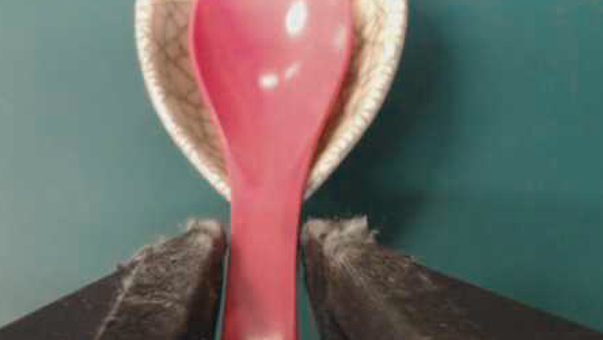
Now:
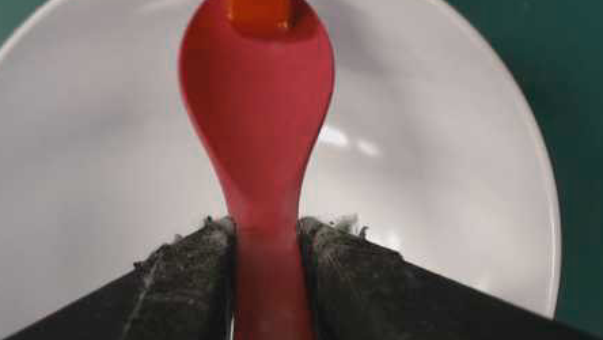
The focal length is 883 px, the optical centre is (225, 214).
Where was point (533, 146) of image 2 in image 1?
out of view
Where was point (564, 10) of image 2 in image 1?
out of view
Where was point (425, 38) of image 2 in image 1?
out of view
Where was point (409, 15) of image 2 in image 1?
out of view
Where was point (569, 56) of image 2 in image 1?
out of view
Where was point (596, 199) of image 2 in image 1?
out of view
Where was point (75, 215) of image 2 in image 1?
out of view
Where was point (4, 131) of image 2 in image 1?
out of view
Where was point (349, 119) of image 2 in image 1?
out of view
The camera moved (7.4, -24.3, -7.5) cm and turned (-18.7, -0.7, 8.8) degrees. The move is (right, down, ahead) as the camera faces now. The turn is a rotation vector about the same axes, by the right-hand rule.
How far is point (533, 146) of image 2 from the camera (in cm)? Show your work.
Match in image 1: out of view, so can't triangulate
Depth ~ 21.1 cm
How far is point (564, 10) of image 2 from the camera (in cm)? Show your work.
Match in image 1: out of view, so can't triangulate
Depth ~ 27.9 cm
